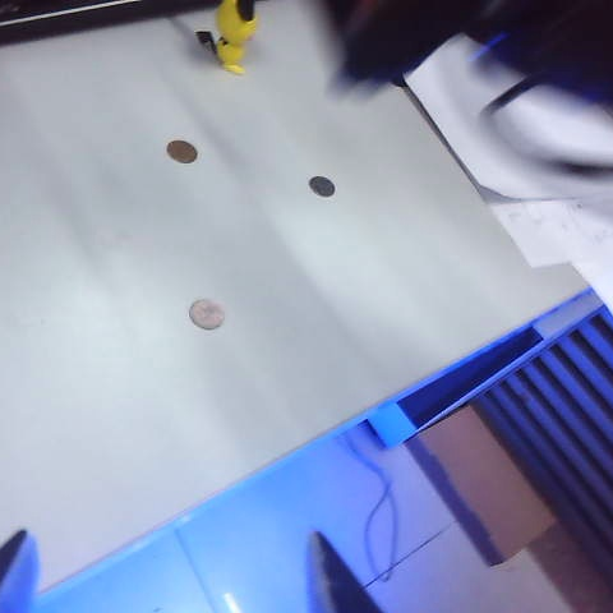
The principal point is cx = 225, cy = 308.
Query: How is the coin positioned relative to the gripper's fingertips? Answer with x, y, z in m, where the camera axes are x right, y down, z forward.
Result: (-0.021, -0.140, 0.286)
Query: Vector, fingertips to the doll, camera axes x right, y down, z forward, m.
Result: (0.016, -0.238, 0.325)
